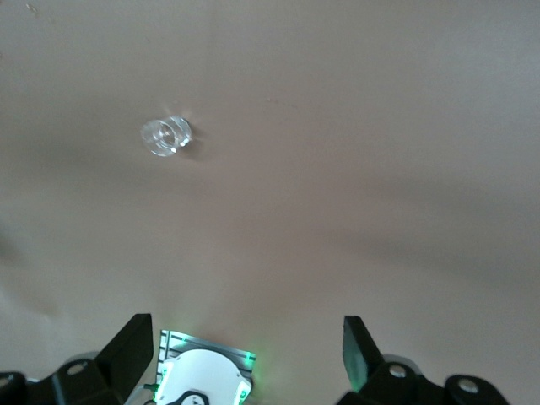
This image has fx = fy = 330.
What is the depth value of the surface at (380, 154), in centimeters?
46.4 centimeters.
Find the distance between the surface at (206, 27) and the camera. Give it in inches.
17.0 inches.
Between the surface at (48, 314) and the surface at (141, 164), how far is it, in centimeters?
42.4 centimeters.
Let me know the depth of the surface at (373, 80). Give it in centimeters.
42.8 centimeters.
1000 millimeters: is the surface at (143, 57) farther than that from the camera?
No.
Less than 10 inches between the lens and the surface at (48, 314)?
No.
